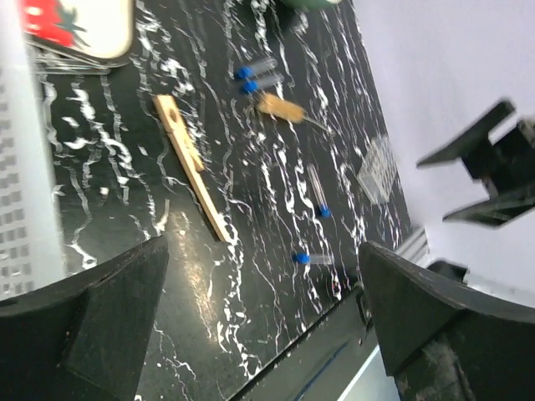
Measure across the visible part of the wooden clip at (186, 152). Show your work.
Real span ≈ 18.0 cm
Edge pixels: (160, 95), (227, 241)
Span in pixels = √((227 − 160)² + (241 − 95)²) = 161 px
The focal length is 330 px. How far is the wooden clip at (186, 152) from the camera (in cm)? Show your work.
Depth = focal length × real span ÷ span in pixels = 330 × 18.0 ÷ 161 = 36.9 cm
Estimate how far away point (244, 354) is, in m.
0.39
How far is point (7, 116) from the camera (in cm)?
18.2
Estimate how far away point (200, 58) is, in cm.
41.2
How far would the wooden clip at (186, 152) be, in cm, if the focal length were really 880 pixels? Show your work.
Depth = focal length × real span ÷ span in pixels = 880 × 18.0 ÷ 161 = 98.4 cm
